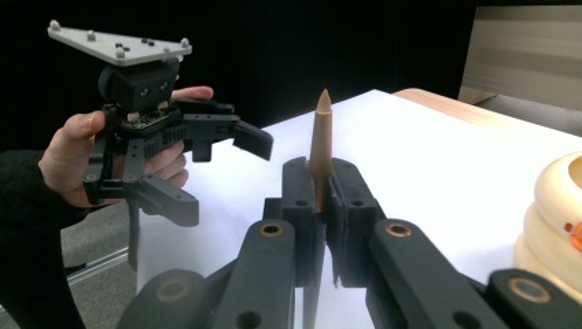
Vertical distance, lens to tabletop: 23.6 cm
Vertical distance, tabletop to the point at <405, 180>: 0.0 cm
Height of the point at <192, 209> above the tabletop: 12.8 cm
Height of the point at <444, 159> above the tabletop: 0.0 cm
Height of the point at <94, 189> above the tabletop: 14.7 cm
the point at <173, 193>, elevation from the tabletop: 13.6 cm
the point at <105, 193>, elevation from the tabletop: 14.2 cm
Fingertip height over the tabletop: 16.9 cm
